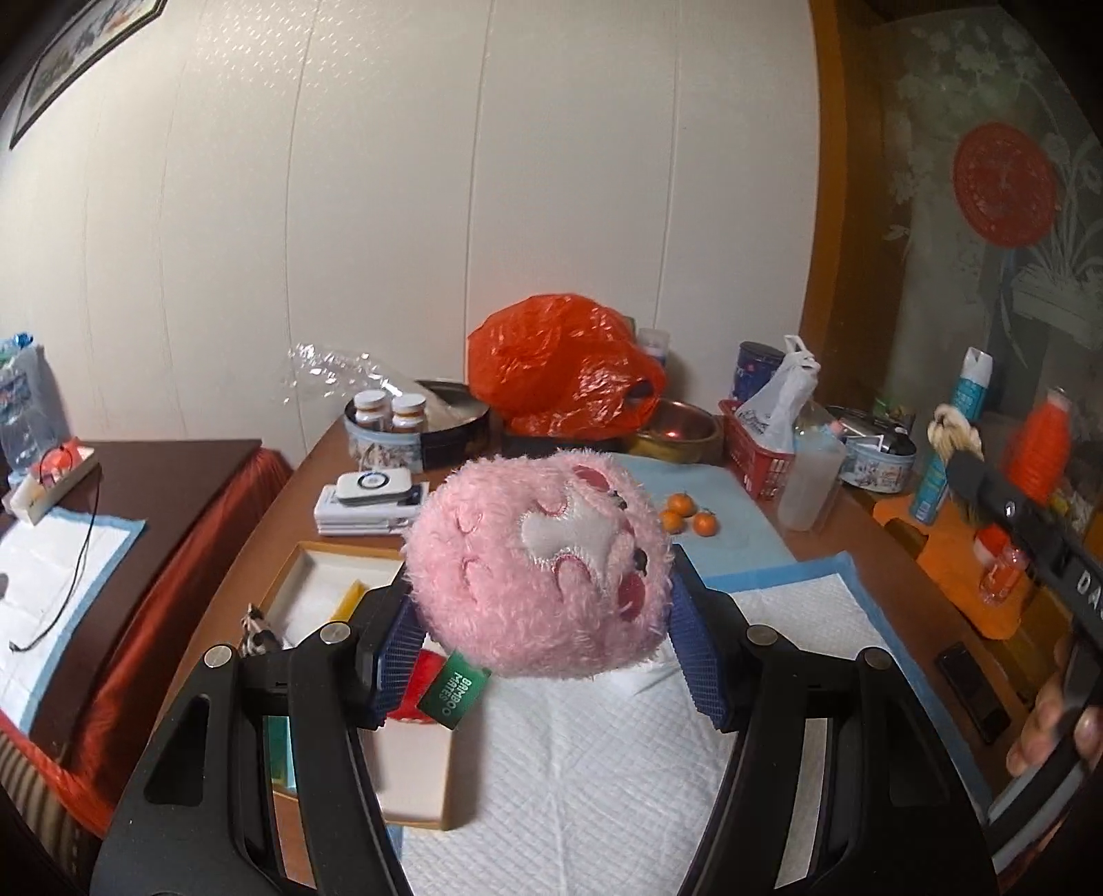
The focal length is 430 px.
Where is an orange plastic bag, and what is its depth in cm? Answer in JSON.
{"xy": [562, 366], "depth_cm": 63.8}
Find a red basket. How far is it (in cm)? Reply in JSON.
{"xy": [755, 452], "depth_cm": 60.4}
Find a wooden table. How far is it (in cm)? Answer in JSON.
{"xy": [855, 538], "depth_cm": 53.9}
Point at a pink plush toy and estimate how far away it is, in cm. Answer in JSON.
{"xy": [538, 562], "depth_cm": 8.7}
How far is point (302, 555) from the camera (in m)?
0.428
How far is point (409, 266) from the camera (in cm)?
75.0
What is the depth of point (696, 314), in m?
0.853
